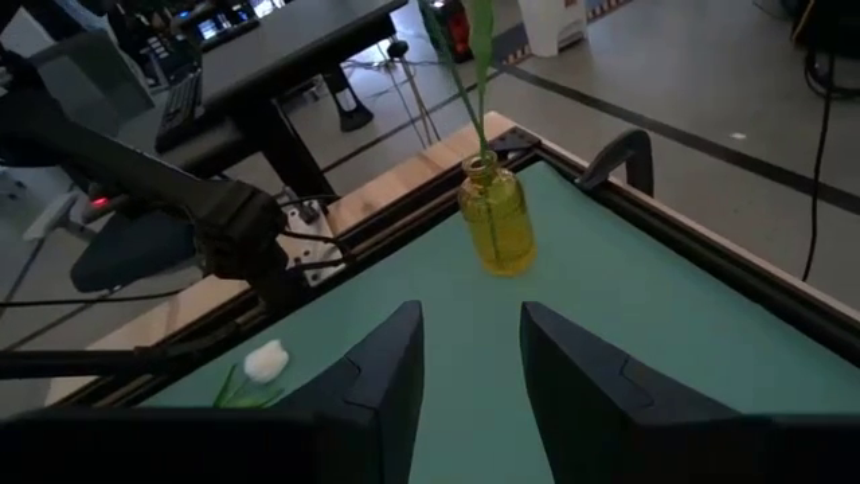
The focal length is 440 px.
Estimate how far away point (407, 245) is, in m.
0.54
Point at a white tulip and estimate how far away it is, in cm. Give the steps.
Pixel: (266, 360)
Edge pixels: (258, 349), (275, 378)
Apparent size = sqrt((275 - 258)^2 + (378 - 349)^2) = 34 px
True size ≈ 3.6 cm
Distance = focal length * true size / apparent size = 440 * 3.6 / 34 = 46.6 cm
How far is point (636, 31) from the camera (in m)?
2.62
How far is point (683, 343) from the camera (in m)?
0.35
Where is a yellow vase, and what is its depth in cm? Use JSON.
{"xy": [491, 196], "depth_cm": 41.1}
